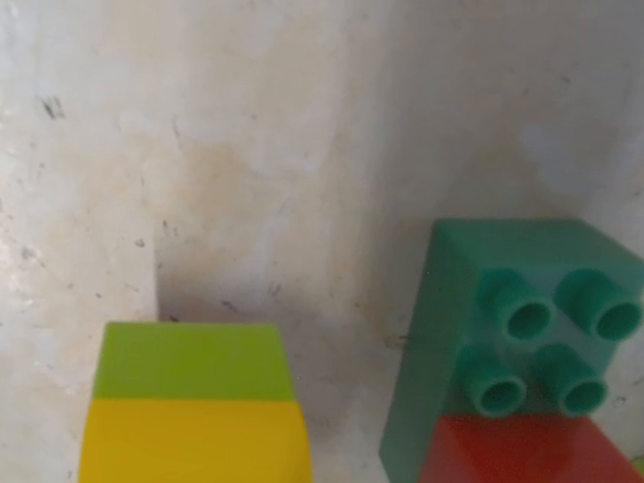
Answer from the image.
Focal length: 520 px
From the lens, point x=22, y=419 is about 0.115 metres away.
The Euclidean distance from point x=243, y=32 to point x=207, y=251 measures 0.041 metres.
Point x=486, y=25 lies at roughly 0.103 metres from the camera.
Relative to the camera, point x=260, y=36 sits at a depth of 0.094 metres.
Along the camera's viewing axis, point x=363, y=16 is 0.097 metres out.
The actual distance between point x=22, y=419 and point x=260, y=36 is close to 0.100 metres.
